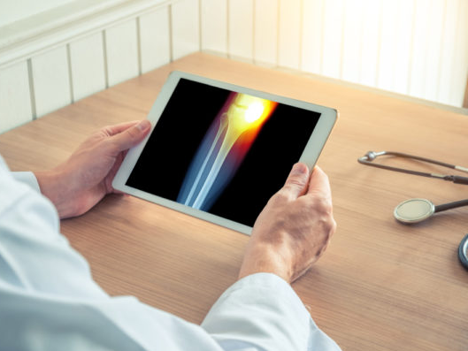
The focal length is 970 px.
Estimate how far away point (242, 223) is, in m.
1.025
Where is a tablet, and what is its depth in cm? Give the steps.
Position in the image: (222, 149)
Edges: (116, 174), (333, 123)
Span in pixels = √((333 - 116)² + (174 - 123)²) = 223 px
Actual span ≈ 24.5 cm
Depth = focal length · actual span / span in pixels = 970 · 24.5 / 223 = 106.6 cm
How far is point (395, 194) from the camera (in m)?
1.131
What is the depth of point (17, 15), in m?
1.237
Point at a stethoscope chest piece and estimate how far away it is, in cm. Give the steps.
Position in the image: (414, 210)
Edges: (395, 214), (433, 207)
Span in pixels = √((433 - 395)² + (214 - 207)²) = 39 px
Actual span ≈ 4.4 cm
Depth = focal length · actual span / span in pixels = 970 · 4.4 / 39 = 109.4 cm
